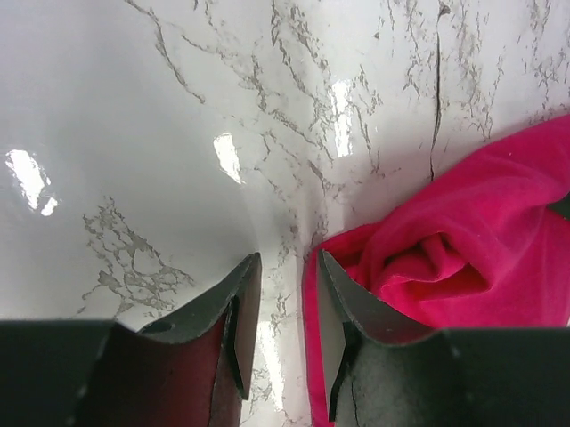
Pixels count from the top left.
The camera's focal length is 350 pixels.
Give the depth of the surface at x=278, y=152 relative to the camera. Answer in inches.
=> The surface at x=278, y=152 sits about 5.5in away.
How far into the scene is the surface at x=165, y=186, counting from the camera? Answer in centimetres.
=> 12.3cm, roughly.
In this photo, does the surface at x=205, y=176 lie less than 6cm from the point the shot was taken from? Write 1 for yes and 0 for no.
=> 0
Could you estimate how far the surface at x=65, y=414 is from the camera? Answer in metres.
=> Depth: 0.029m.
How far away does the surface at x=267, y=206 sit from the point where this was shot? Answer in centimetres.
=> 14.5cm, roughly.
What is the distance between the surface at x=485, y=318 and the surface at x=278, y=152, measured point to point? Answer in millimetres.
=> Best guess: 171mm.
